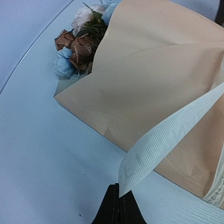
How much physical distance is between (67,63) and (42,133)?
12.8cm

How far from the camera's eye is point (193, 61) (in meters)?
0.133

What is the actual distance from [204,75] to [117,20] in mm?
116

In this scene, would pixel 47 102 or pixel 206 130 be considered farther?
pixel 47 102

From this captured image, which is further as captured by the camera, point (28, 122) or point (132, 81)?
point (28, 122)

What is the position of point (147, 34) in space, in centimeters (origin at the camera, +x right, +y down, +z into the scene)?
(3.8, -8.4, 15.5)

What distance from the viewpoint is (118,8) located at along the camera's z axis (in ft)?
0.538

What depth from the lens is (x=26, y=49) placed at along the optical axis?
41.1 cm

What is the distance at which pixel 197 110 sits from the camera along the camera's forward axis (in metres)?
0.093

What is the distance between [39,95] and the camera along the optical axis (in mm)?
298

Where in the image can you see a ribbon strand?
(176, 135)

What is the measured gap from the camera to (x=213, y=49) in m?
0.125

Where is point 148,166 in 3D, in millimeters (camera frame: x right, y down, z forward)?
(20, 30, 83)

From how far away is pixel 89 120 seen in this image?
0.220m

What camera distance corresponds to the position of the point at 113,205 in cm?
6.9

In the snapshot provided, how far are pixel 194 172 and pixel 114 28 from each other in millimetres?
184

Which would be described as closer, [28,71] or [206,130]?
[206,130]

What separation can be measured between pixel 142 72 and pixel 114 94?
0.136 feet
